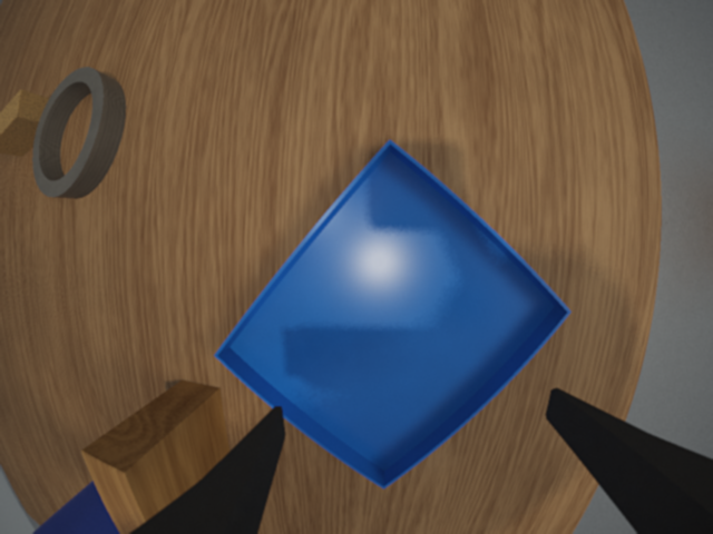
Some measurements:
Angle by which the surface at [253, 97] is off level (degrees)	0
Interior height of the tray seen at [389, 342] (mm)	15
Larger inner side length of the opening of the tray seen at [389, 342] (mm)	139
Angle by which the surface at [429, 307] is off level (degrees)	0
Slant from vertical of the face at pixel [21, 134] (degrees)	0
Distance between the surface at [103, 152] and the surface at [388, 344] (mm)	219
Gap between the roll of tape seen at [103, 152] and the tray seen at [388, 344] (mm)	150
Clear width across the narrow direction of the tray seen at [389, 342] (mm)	120
